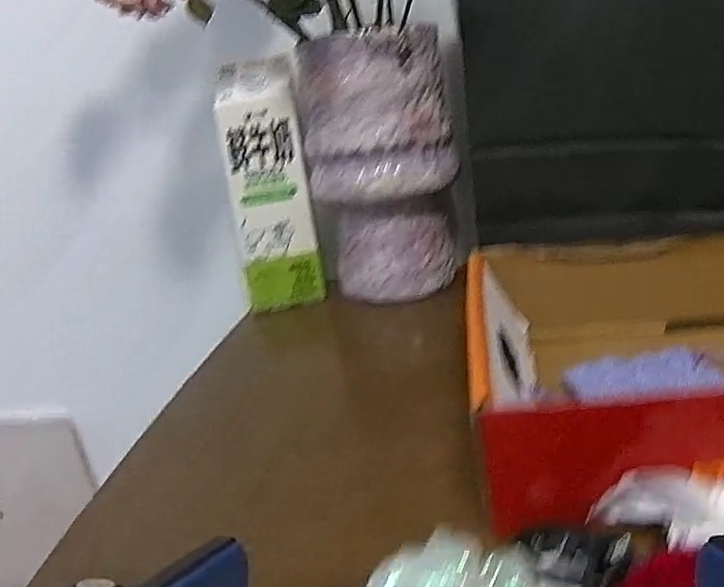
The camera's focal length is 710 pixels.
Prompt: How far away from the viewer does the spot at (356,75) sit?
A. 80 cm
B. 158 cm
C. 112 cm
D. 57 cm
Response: D. 57 cm

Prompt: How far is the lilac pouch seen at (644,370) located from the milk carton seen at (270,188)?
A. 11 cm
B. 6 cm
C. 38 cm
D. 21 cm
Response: C. 38 cm

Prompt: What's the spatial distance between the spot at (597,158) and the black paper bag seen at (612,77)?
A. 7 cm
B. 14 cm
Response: A. 7 cm

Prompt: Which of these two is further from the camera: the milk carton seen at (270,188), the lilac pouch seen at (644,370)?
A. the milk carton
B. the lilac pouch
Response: A. the milk carton

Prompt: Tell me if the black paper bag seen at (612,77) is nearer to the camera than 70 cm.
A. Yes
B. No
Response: A. Yes

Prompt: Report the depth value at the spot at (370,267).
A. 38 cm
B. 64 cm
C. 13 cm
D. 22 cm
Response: B. 64 cm

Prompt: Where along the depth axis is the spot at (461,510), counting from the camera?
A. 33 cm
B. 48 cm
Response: A. 33 cm

